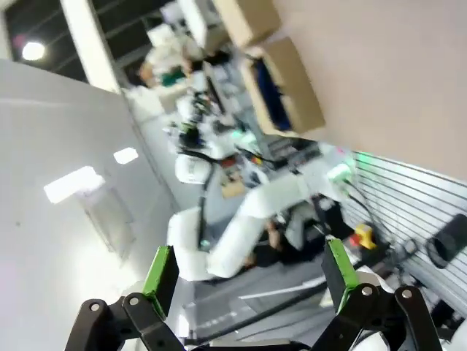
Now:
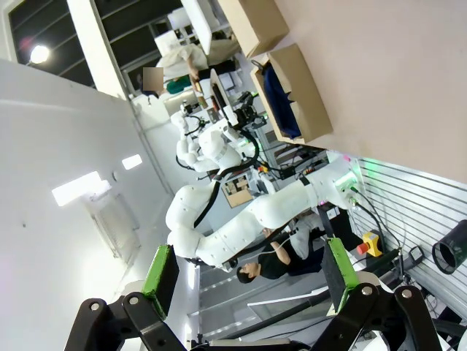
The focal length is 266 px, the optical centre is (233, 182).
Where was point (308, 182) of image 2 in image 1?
[301, 174]
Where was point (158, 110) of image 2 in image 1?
[152, 103]
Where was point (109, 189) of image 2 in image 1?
[103, 184]
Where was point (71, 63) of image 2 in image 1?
[65, 59]
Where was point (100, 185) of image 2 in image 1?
[94, 180]
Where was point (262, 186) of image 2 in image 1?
[255, 177]
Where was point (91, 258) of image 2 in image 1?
[86, 253]
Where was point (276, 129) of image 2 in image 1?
[268, 121]
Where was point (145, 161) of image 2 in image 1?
[139, 154]
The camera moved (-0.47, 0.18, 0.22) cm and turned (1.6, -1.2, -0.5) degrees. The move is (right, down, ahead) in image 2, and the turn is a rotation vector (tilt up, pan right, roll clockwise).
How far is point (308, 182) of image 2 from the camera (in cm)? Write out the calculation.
In image 1: (301, 174)
Lens distortion: small
With the camera's turn undone = (301, 174) rotated by (-1.6, 1.2, 0.5) degrees = (307, 182)
Shift in x = 307 - 308 = -1 px, too small to triangulate
Estimated depth ≈ 91.7 cm
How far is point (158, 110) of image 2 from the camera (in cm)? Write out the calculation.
In image 1: (152, 103)
Lens distortion: too large to triangulate
Estimated depth ≈ 595.0 cm
